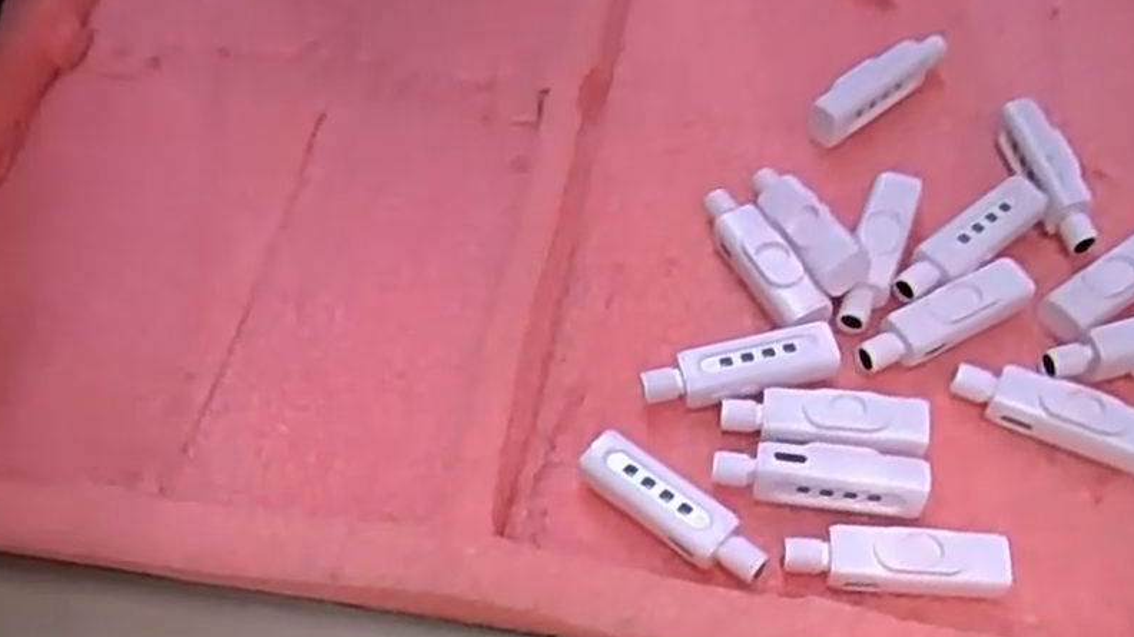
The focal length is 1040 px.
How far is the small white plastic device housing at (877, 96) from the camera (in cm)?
35.3
